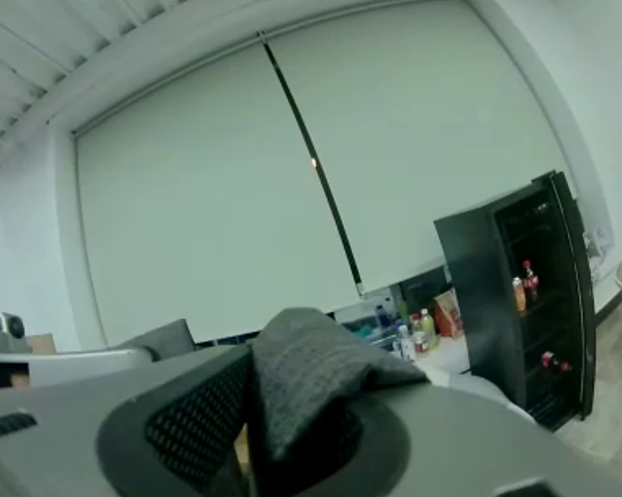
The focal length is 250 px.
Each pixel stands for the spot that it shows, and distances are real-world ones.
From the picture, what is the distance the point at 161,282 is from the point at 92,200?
864 mm

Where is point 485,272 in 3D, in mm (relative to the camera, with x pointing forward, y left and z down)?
(841, -630, 94)

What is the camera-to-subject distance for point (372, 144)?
1.339 metres

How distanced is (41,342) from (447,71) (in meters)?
3.373

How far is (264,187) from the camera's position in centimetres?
133.2

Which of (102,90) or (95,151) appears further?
(95,151)

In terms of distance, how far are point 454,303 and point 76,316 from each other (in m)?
2.276

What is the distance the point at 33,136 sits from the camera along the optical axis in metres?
1.130

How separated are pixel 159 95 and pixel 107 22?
672 millimetres

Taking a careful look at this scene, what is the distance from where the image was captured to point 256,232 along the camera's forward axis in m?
1.330

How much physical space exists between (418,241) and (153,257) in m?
1.553

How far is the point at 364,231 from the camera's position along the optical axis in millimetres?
1335

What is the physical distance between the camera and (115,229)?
1329mm

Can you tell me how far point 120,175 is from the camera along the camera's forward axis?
1.331 metres

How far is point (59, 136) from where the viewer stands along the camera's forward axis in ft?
3.912

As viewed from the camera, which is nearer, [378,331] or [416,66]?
[416,66]

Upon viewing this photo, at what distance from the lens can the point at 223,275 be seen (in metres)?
1.330

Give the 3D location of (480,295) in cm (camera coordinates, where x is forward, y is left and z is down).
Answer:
(90.4, -65.7, 18.6)

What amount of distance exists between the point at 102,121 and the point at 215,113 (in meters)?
1.022

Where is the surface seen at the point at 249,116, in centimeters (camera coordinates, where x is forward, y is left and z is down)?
(133.5, 35.0, -80.0)

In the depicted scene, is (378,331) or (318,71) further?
(378,331)
